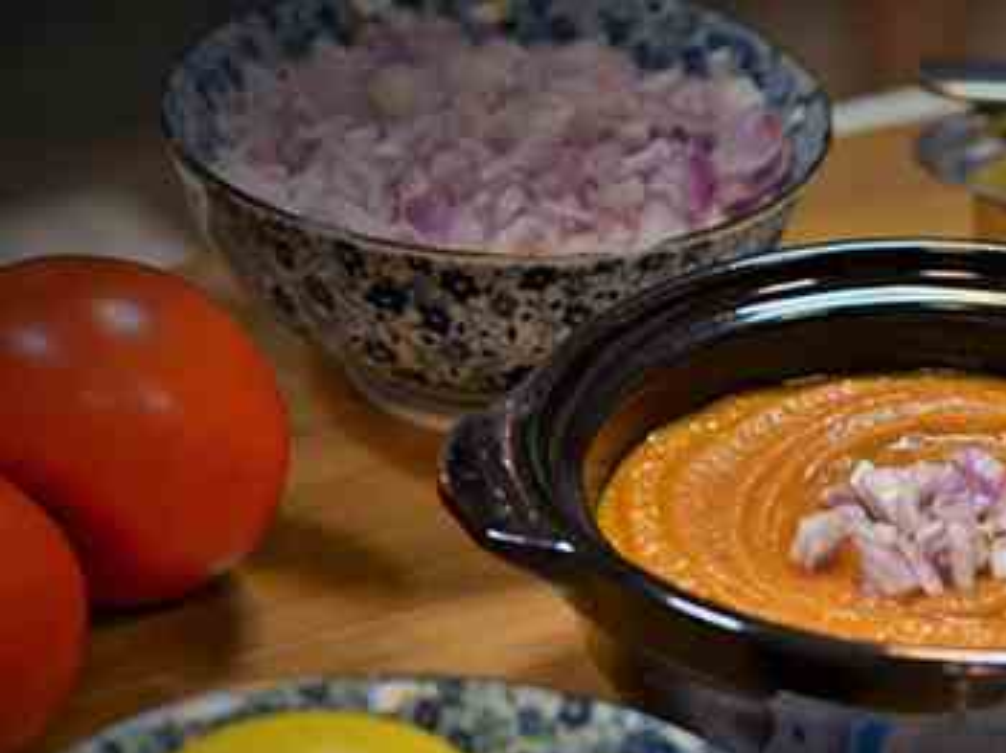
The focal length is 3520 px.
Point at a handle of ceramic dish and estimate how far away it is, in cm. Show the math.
Location: (501, 492)
Endpoints: (461, 421), (544, 573)
Size in pixels = √((544 - 461)² + (573 - 421)²) = 173 px
Actual size ≈ 3.3 cm
Depth = focal length × actual size / size in pixels = 3520 × 3.3 / 173 = 67.1 cm
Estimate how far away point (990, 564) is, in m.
0.690
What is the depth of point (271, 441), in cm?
73.5
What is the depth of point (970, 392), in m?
0.751
